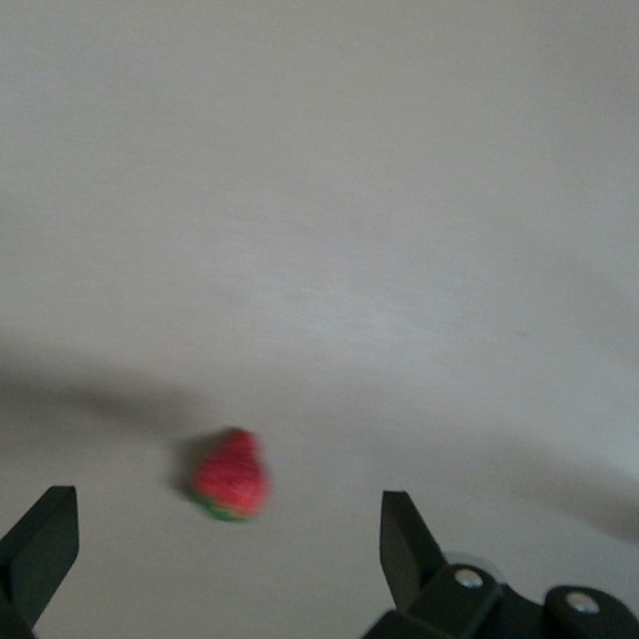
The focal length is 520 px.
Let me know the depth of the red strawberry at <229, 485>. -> Approximately 0.220 meters.
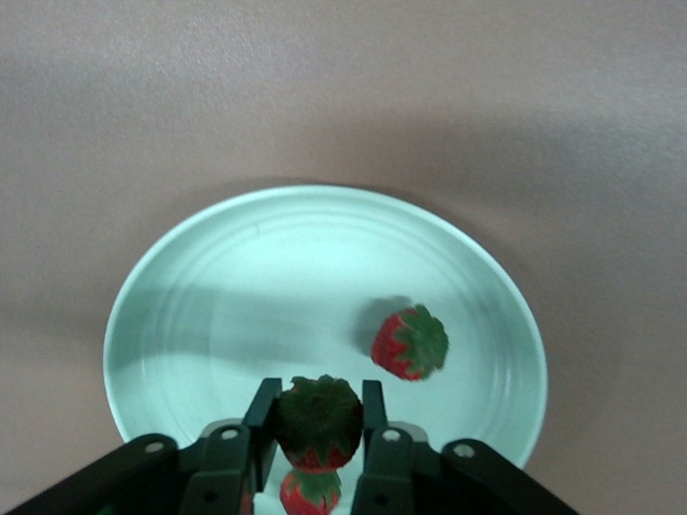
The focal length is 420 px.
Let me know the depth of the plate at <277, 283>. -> Approximately 0.194 meters.
